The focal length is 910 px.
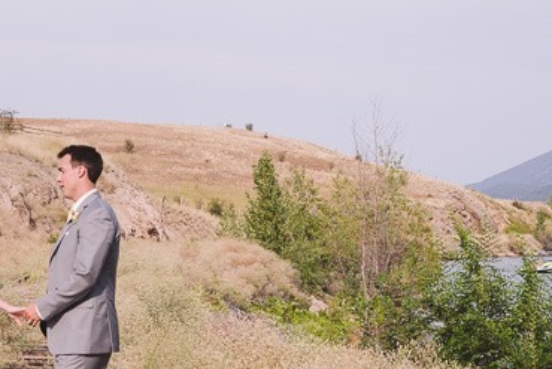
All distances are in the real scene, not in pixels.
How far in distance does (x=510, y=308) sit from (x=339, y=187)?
57.3ft

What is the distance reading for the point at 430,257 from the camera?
17.1 m

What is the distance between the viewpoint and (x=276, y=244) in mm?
34278

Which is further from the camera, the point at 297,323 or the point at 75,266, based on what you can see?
the point at 297,323

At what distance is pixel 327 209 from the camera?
1214 inches

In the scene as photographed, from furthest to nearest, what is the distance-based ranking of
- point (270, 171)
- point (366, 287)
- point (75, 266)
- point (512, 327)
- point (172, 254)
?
point (270, 171), point (172, 254), point (366, 287), point (512, 327), point (75, 266)

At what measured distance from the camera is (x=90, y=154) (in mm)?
6411

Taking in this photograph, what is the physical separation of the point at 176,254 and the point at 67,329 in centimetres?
2398

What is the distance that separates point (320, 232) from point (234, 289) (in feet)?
28.0

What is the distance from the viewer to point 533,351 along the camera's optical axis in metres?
11.6

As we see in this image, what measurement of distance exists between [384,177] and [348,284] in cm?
437

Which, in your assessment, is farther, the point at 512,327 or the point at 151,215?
the point at 151,215

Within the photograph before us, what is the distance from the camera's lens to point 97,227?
20.5 ft

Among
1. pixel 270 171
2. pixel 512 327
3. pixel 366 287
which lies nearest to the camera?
pixel 512 327

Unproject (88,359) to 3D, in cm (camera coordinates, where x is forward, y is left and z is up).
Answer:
(629, 133, -124)

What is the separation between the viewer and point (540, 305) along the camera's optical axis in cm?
1191

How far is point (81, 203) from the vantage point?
21.0 ft

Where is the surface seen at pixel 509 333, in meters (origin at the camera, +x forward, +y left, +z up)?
(11.88, -2.99, -1.93)

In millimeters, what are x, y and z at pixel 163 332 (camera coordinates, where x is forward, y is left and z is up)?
(12331, 1552, -2038)

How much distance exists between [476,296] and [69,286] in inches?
302

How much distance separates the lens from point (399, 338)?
14.1 m

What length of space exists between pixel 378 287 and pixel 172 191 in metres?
59.7

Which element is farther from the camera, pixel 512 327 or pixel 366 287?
pixel 366 287
